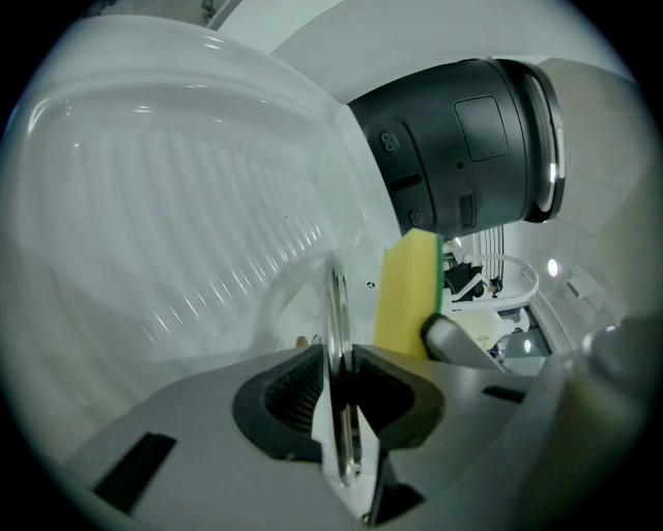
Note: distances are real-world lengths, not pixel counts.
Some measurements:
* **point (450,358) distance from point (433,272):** 6.1 cm
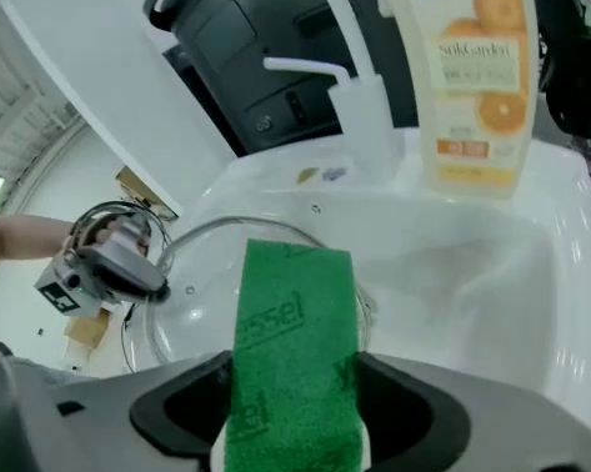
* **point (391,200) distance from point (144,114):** 58.7 cm
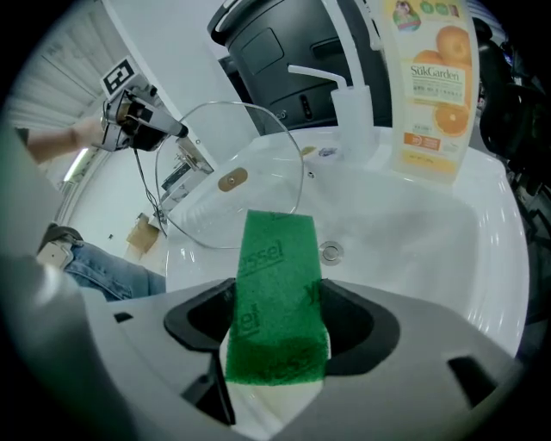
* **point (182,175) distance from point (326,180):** 156.4 cm
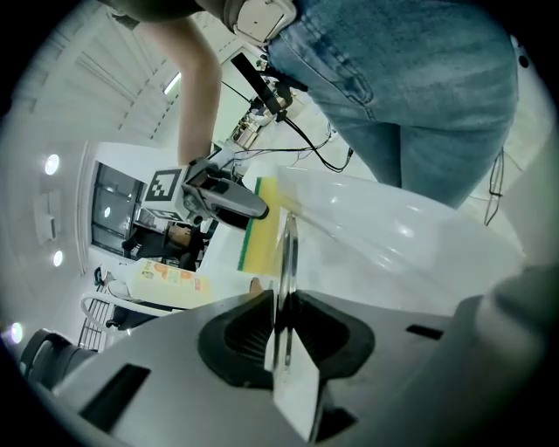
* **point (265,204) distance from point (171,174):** 14.2 cm
